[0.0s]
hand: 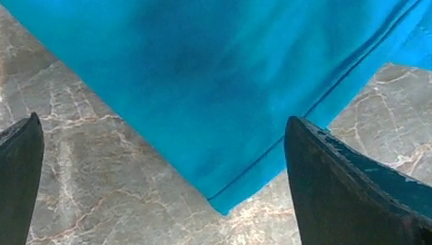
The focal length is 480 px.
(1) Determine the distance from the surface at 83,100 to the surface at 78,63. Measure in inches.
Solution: 0.6 inches
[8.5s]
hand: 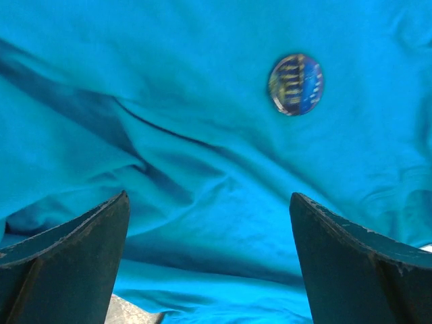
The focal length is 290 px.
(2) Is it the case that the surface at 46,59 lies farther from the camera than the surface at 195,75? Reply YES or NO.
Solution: NO
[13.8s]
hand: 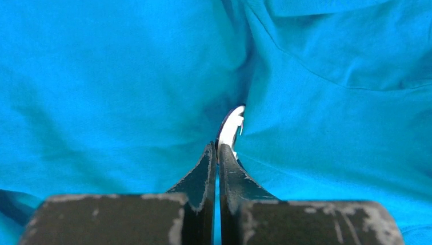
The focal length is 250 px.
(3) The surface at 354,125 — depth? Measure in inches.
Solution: 7.0 inches
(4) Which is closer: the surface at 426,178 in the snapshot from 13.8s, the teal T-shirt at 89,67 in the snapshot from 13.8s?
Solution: the teal T-shirt at 89,67 in the snapshot from 13.8s
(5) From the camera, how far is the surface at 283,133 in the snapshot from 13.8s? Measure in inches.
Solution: 6.8 inches
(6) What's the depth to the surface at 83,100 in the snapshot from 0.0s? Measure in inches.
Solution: 6.6 inches
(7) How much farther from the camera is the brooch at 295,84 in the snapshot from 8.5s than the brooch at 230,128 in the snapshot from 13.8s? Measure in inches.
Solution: 2.2 inches
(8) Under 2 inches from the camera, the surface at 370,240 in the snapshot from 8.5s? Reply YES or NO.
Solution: NO
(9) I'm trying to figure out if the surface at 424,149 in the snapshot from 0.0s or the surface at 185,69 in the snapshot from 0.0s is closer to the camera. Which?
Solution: the surface at 185,69 in the snapshot from 0.0s
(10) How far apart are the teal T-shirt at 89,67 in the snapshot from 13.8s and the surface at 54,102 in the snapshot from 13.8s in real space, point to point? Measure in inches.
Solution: 1.3 inches
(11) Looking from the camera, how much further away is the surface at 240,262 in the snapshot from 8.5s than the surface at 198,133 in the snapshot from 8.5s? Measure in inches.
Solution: 1.7 inches
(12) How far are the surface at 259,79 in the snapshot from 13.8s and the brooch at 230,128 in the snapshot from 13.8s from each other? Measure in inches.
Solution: 1.5 inches
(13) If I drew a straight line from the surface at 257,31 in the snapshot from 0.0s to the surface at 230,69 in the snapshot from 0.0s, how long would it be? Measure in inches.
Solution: 0.6 inches
